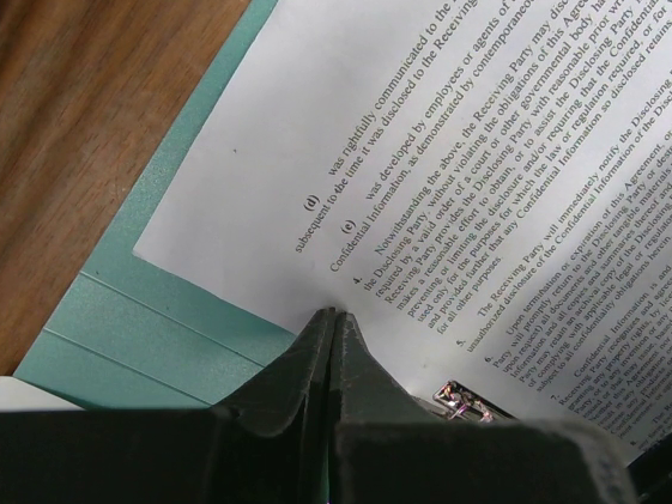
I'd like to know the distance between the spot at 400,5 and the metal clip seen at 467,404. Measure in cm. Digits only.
12.8

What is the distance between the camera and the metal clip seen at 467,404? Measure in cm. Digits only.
16.1

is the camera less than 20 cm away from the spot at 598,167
Yes

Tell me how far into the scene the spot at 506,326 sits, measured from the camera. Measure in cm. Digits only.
15.1

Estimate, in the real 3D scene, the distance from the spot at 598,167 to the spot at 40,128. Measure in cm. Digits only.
15.2

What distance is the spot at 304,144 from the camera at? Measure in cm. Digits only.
12.5

